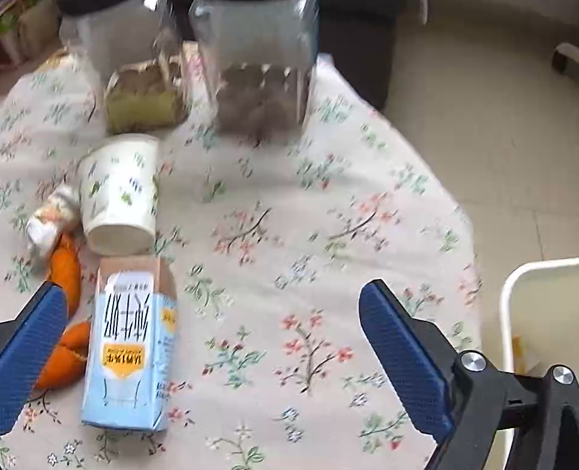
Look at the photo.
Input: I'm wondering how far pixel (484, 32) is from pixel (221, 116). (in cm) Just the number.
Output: 105.7
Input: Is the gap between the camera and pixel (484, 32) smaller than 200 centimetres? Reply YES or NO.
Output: YES
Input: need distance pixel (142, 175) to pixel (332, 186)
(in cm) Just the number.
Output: 15.5
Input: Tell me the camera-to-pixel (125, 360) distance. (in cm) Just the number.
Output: 20.0
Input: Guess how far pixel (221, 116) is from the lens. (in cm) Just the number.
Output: 33.2
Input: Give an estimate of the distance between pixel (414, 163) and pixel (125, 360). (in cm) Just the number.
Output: 30.1
